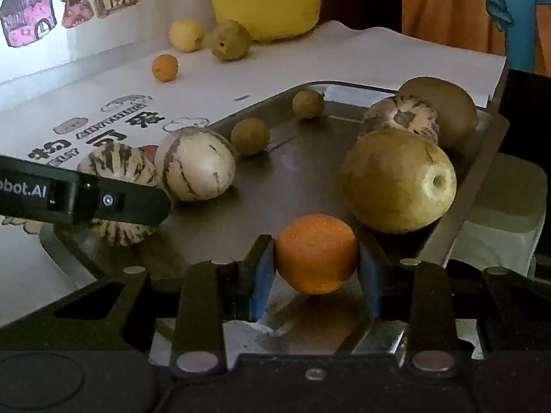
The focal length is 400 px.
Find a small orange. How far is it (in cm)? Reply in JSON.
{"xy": [316, 252], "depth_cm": 13.0}
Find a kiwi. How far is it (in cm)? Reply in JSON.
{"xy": [444, 101], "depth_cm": 26.1}
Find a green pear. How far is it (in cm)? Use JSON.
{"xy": [395, 187], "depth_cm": 17.3}
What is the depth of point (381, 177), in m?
0.176
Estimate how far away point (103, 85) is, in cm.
45.9
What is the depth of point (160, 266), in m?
0.189
